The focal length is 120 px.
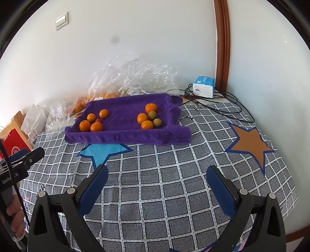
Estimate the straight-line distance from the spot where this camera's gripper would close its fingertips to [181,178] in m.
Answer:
0.124

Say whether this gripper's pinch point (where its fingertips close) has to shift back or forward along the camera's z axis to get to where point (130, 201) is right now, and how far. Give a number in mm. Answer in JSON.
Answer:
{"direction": "forward", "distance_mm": 64}

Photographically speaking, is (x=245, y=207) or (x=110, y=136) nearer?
(x=245, y=207)

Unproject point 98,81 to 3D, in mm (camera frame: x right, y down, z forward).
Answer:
(-279, -241, 479)

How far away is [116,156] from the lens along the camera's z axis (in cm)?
28.6

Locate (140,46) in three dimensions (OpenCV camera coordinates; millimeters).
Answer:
(-78, -396, 447)

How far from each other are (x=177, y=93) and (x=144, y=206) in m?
0.434

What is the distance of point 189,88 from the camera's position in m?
0.560

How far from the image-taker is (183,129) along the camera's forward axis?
0.280 m

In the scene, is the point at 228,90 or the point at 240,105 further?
the point at 228,90

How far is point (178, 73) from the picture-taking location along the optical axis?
554mm

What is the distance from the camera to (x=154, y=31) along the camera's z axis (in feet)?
1.323

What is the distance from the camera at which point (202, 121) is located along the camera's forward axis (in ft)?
1.148

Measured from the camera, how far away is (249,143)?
26.1 centimetres

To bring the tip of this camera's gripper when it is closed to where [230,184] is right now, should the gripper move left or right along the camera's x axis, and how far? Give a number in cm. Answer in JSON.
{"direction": "right", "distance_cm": 5.4}

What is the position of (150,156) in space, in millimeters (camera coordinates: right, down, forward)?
(-17, 57, 277)

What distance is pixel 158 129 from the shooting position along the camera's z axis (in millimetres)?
290

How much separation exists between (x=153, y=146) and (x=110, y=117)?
21.0 centimetres

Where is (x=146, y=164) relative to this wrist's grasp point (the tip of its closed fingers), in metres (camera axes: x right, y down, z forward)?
(-0.025, 0.037, 0.131)

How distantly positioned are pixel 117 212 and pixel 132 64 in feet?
1.820

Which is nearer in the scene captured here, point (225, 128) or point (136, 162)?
point (136, 162)

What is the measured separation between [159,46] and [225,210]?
1.987 feet

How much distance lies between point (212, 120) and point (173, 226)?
12.34 inches

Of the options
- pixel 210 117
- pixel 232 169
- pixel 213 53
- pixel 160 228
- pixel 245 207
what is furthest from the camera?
pixel 213 53

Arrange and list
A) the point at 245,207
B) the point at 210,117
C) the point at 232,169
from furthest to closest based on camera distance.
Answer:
the point at 210,117
the point at 232,169
the point at 245,207

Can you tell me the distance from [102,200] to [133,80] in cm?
47.6

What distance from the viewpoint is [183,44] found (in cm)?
45.7
